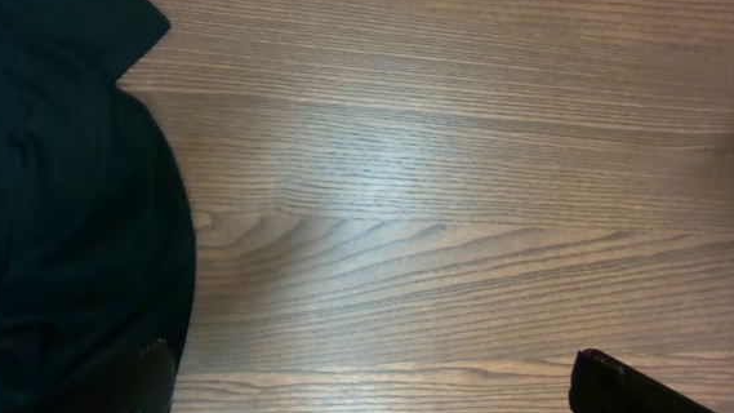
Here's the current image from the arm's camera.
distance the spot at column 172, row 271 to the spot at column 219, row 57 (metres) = 0.161
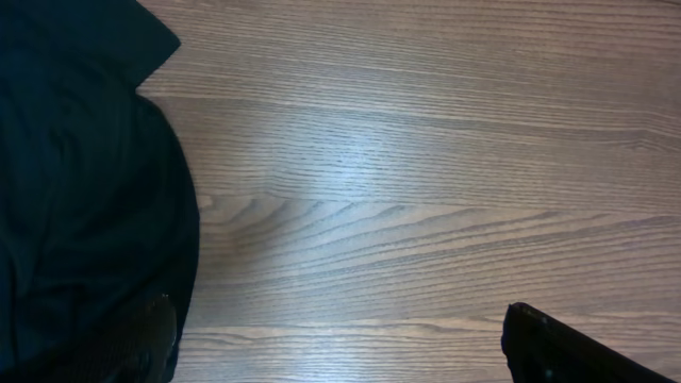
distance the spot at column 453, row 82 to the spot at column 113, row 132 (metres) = 0.323
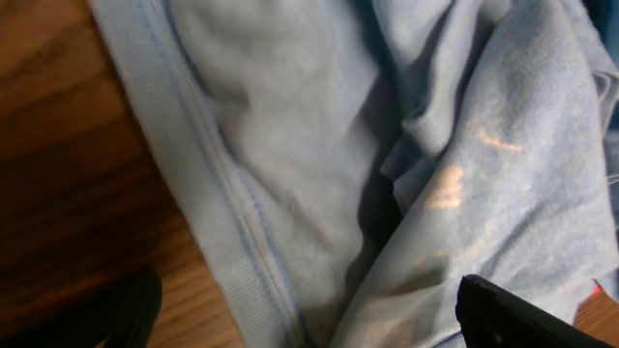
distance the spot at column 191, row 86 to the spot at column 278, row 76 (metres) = 0.028
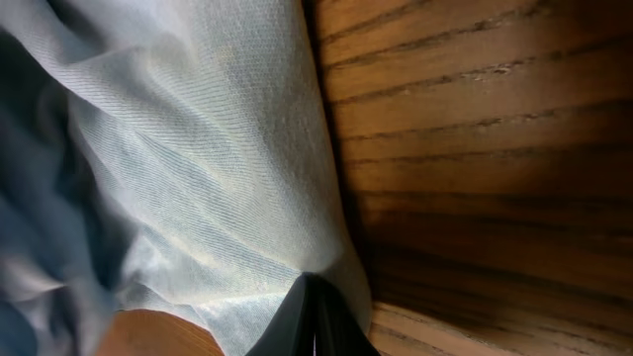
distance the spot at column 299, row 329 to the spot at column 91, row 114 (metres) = 0.140
